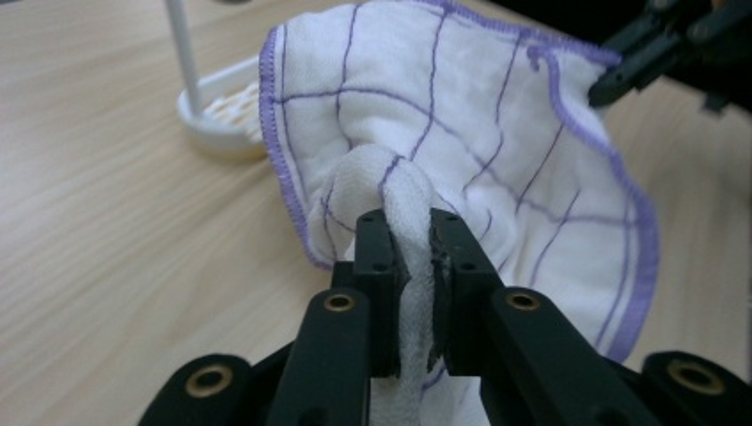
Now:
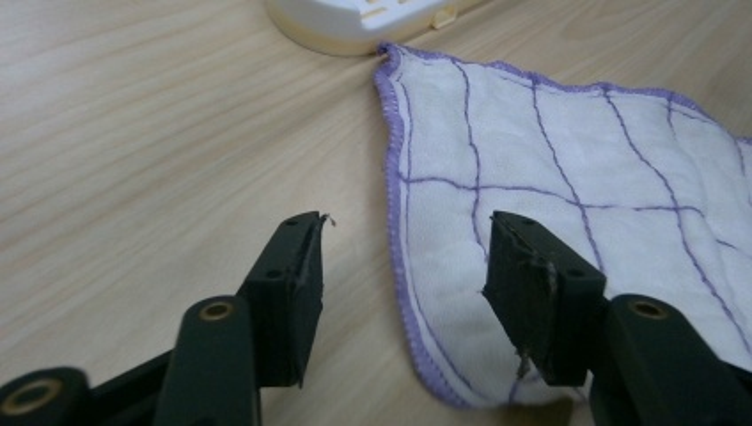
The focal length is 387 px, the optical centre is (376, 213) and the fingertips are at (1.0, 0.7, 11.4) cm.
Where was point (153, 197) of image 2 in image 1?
[102, 285]
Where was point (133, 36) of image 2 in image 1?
[92, 175]
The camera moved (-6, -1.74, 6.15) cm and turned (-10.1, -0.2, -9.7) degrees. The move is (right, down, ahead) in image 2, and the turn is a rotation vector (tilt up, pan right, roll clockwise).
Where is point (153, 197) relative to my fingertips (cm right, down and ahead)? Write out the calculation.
Match in image 1: (102, 285)
Lens distortion: small
With the camera's turn undone = (102, 285) rotated by (10.1, 0.2, 9.7) degrees = (103, 170)
Disparity in x = 103 - 153 = -50 px
Pixels from centre = 103 - 376 = -273 px
Depth = (focal length * move right - pixels from centre * move ahead) / disparity = (387 * (-6) - (-273) * 6.15) / (-50) = (-2322 - (-1678.95)) / (-50) = -643.05 / (-50) = 12.9 cm
Right of the camera = (x - centre x) * depth / focal length = (153 - 376) * 12.9 / 387 = -7.4 cm
Down from the camera = (y - centre y) * depth / focal length = (197 - 213) * 12.9 / 387 = -0.5 cm
From the fingertips = (right, down, depth) - fingertips = (-7.4, -0.5, 12.9) - (1.0, 0.7, 11.4) = (-8.4, -1.2, 1.5) cm
If I closed now, would that point be between the fingertips? no
